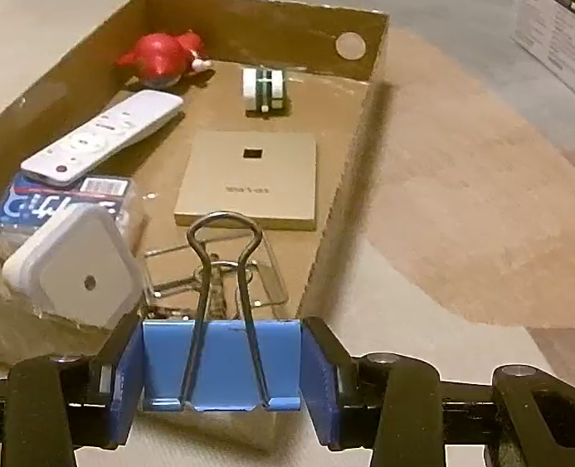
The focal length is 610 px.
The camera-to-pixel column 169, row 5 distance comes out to 49.3 cm.
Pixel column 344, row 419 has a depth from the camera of 9.8 cm.
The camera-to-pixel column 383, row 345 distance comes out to 31.6 cm.
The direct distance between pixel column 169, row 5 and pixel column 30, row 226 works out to 25.6 cm.
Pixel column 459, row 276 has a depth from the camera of 35.1 cm.
